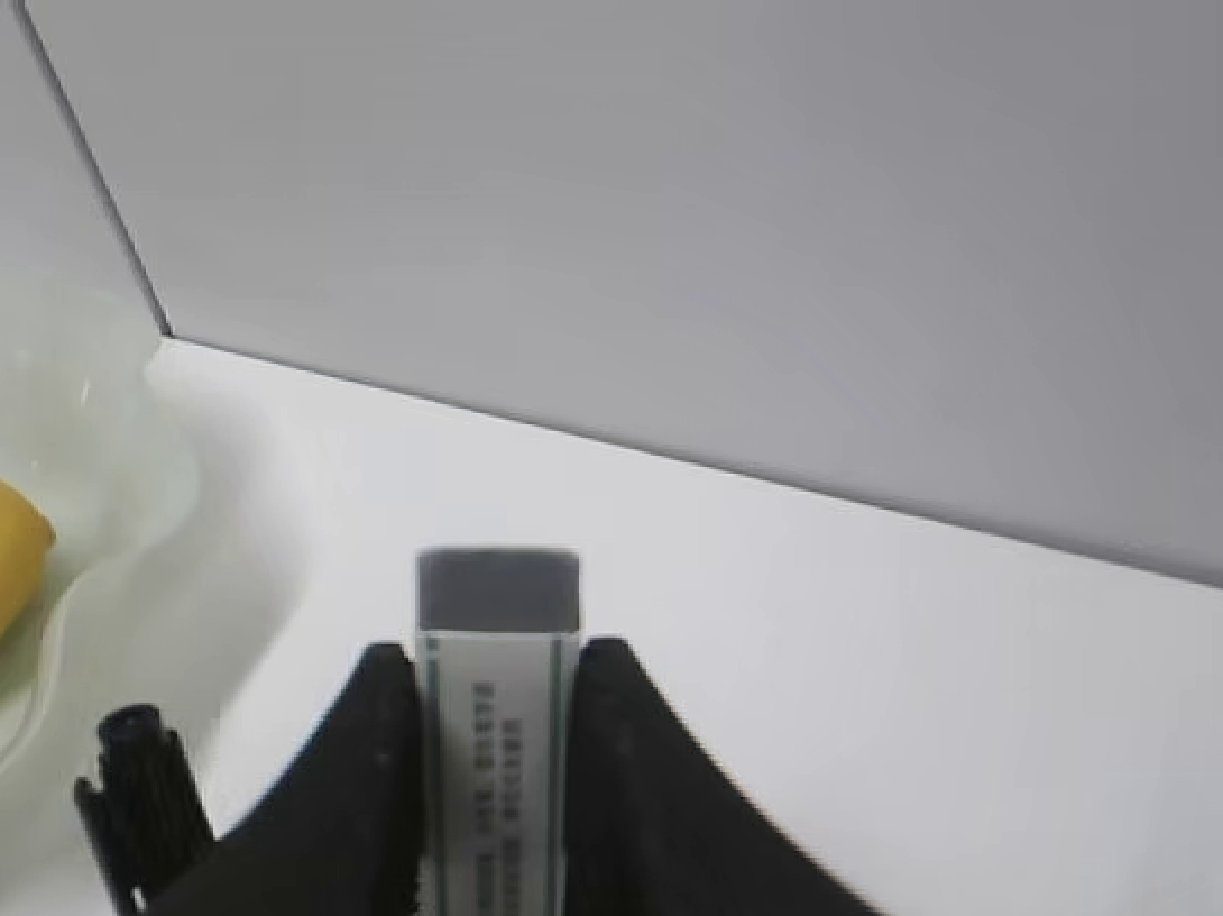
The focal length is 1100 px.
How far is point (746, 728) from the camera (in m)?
0.254
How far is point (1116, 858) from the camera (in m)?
0.227
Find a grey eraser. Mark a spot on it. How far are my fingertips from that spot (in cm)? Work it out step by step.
Where the fingertips would meet: at (501, 728), depth ≈ 12.1 cm
Grey eraser: at (474, 589), depth ≈ 10.4 cm
Forward = object depth - fingertip depth = 10.4 - 12.1 = -1.7 cm
Right of the fingertips ≈ -0.2 cm
Down from the fingertips ≈ -1.7 cm
Straight-line distance = √(forward² + right² + down²) = √((-1.7)² + (-0.2)² + (-1.7)²) = 2.4 cm
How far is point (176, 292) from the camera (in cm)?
36.9
